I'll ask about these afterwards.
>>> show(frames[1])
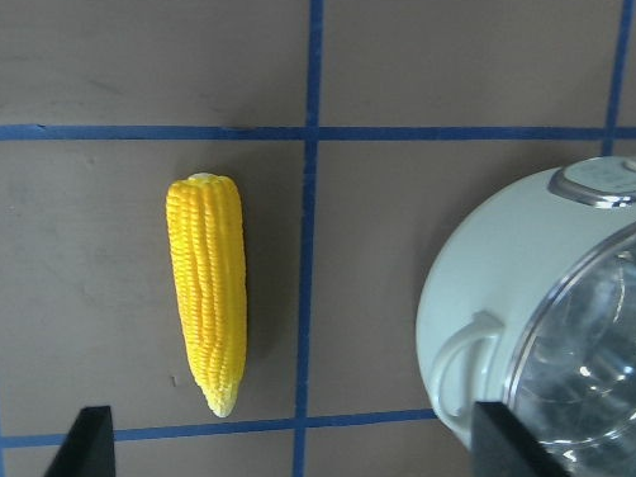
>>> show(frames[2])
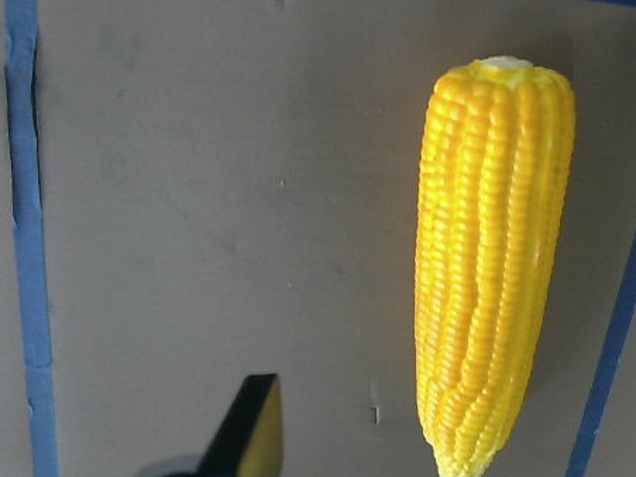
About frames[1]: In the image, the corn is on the left.
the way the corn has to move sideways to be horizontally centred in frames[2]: left.
